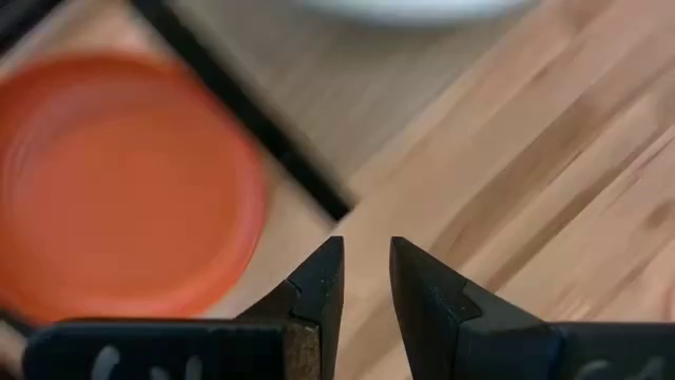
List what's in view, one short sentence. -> An orange plate, part of a pale rounded object, a black strip, a wood-grain surface and the black gripper fingers.
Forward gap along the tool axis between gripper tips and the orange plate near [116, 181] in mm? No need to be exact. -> 143
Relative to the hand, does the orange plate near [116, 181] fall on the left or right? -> left
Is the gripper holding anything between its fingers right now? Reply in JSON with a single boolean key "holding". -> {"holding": false}
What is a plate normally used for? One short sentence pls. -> It's normally used for serving or eating food.
